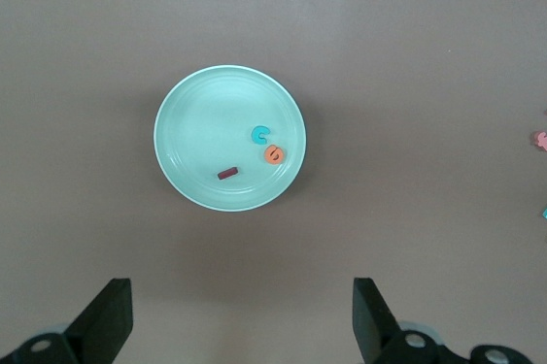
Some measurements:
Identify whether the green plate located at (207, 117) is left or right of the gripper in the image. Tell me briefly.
To reach the green plate located at (207, 117), the hand has to go left.
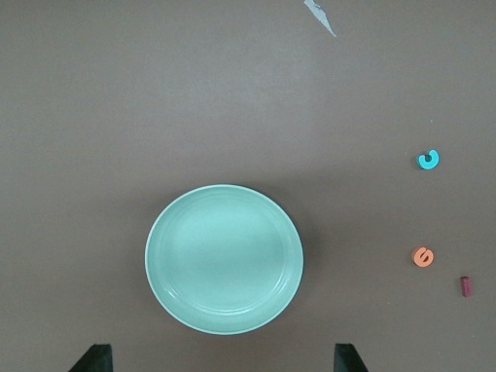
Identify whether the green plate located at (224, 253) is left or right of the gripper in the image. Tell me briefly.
To reach the green plate located at (224, 253), the hand has to go left.
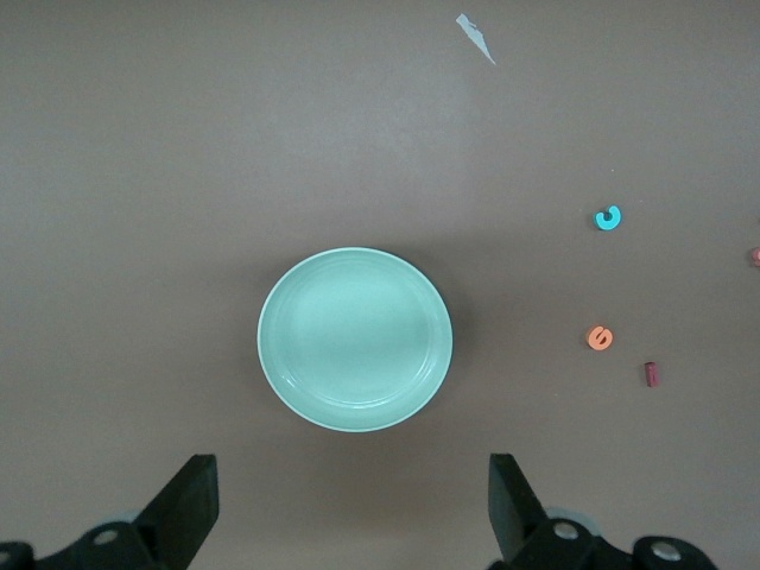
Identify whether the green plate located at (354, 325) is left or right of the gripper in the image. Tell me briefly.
To reach the green plate located at (354, 325), the hand has to go left.
